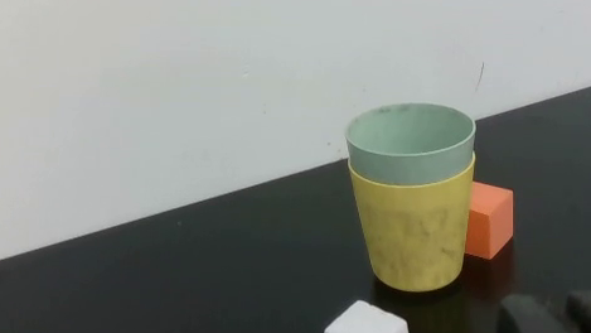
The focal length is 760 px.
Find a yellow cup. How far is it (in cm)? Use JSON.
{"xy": [413, 223], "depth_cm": 46.5}
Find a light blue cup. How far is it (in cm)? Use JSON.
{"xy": [405, 144], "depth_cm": 51.6}
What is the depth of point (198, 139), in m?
0.65
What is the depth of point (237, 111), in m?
0.66
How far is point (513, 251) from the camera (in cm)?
53.6
